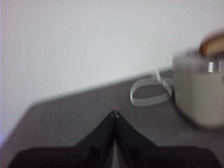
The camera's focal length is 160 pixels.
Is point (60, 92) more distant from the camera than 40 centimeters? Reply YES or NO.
YES
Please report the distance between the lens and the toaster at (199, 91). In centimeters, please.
34.9 centimeters
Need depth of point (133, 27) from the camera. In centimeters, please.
72.8 centimeters
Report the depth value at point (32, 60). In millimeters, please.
691 millimeters
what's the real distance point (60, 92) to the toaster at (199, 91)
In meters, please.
0.617 meters
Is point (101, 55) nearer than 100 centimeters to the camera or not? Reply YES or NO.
YES
